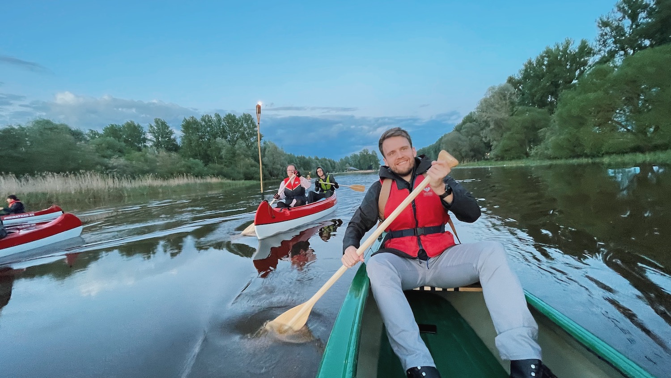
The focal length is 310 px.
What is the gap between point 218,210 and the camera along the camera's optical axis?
11.4 metres

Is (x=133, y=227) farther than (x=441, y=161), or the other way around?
(x=133, y=227)

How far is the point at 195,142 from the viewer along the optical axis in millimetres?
49031

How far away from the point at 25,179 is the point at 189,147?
33.5m

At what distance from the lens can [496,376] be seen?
1668 mm

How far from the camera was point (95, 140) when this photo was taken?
3569cm

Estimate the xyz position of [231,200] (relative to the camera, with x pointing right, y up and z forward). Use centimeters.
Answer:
(-512, -56, 1516)

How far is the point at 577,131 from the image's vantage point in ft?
72.8

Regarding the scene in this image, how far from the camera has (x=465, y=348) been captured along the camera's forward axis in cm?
188

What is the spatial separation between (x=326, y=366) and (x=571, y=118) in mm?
28044

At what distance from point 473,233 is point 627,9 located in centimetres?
3612

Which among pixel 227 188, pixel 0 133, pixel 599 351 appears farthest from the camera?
pixel 227 188

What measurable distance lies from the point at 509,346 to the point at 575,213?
635cm

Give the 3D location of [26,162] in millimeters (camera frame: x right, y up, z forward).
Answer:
(-18037, 1528, 18000)

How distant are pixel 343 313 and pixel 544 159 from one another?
3373cm

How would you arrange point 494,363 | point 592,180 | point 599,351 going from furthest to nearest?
point 592,180 > point 494,363 > point 599,351

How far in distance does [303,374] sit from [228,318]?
1.29 m

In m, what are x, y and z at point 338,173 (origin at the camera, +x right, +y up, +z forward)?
(0.80, 3.70, 73.81)

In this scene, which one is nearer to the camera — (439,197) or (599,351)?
(599,351)

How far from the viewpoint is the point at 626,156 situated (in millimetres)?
18781

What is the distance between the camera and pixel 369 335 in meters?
1.92

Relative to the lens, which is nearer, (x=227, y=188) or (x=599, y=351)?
(x=599, y=351)

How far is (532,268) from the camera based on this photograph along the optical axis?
147 inches
